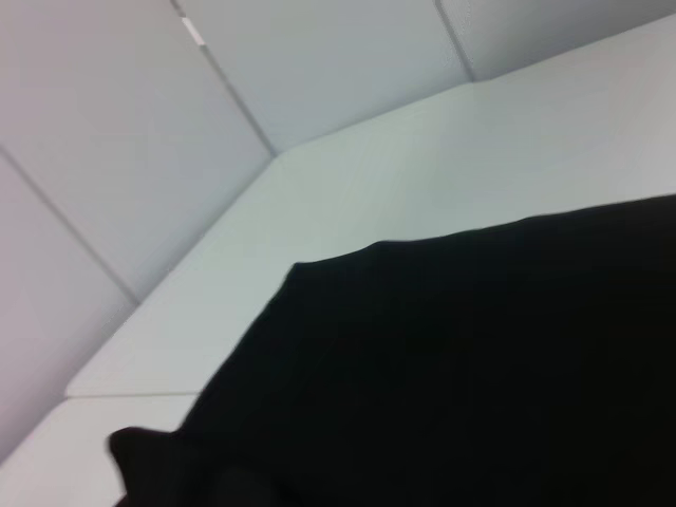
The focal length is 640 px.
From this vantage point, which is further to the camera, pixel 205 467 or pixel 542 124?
pixel 542 124

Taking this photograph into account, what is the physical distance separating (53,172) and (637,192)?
719mm

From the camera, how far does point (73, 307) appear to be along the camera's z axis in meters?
0.87

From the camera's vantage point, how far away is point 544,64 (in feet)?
2.79

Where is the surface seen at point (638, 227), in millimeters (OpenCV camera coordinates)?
(211, -20, 464)

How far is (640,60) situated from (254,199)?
1.934ft

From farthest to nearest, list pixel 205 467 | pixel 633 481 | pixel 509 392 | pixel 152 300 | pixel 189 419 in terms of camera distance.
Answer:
pixel 152 300
pixel 189 419
pixel 205 467
pixel 509 392
pixel 633 481

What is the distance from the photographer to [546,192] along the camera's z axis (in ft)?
1.90

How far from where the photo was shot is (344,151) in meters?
0.99

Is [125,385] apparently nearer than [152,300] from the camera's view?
Yes

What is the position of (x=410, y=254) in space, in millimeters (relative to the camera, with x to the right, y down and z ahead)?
(64, -2, 615)

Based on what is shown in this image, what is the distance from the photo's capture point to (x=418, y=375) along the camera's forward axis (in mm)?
464

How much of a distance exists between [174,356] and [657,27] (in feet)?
2.21

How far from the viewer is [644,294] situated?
0.41m

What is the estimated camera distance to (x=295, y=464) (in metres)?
0.46

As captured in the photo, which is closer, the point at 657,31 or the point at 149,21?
the point at 657,31

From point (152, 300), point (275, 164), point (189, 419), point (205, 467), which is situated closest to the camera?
point (205, 467)

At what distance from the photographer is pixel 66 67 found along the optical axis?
89.0 cm

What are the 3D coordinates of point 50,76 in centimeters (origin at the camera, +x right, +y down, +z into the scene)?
(-39.7, -24.2, 87.2)

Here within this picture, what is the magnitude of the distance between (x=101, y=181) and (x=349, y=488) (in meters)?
0.67

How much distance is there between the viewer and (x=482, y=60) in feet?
3.01

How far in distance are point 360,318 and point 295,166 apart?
1.799 ft

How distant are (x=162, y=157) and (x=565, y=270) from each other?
0.71 metres
